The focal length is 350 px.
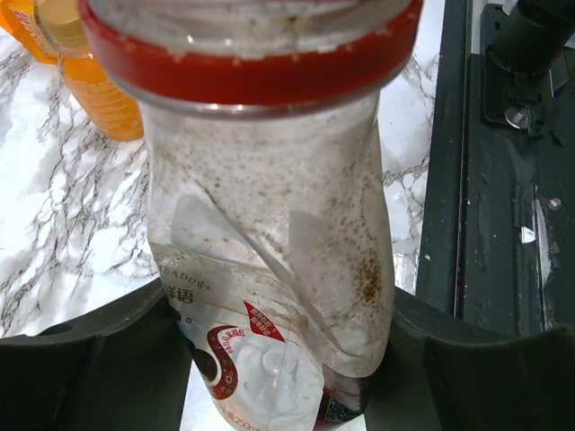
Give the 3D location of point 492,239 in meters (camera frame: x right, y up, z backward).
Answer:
(0.177, -0.017, -0.305)

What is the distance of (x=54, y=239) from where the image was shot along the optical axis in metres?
0.30

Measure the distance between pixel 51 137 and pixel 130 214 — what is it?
0.427 ft

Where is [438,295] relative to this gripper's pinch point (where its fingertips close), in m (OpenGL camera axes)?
(0.128, -0.044, -0.137)

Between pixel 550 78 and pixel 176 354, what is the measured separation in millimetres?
464

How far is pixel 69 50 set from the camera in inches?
10.62

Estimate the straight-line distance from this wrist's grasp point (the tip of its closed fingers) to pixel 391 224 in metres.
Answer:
0.19

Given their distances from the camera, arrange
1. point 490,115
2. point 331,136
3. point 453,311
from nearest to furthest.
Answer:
point 331,136 → point 453,311 → point 490,115

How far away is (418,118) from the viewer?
0.36m

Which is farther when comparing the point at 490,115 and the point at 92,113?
the point at 490,115

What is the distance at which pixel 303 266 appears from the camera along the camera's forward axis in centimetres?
7.1

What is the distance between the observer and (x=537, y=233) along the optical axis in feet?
1.00

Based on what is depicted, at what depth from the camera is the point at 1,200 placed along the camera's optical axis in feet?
1.04

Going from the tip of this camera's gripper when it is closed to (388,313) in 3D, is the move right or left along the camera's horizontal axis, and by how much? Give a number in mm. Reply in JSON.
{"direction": "right", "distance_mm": 29}

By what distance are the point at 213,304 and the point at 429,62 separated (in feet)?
1.34

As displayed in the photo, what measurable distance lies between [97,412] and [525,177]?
379 millimetres

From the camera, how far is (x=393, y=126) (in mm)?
358

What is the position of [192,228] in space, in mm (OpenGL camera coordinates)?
(-22, -2, -80)

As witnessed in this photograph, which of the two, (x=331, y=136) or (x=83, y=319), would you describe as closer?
(x=331, y=136)

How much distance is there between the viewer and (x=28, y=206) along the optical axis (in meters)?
0.31

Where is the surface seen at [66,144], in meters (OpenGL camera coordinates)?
(-0.223, 0.075, -0.346)

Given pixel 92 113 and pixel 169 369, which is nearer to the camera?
pixel 169 369

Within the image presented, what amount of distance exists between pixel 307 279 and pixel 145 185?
0.29 m

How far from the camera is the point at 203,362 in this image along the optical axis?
10.4 cm

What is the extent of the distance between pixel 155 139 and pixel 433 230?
0.948 feet

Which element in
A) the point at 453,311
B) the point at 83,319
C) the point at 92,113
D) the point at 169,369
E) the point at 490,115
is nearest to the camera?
the point at 83,319

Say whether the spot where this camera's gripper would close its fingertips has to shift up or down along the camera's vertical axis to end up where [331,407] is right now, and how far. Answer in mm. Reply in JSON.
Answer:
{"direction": "down", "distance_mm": 33}
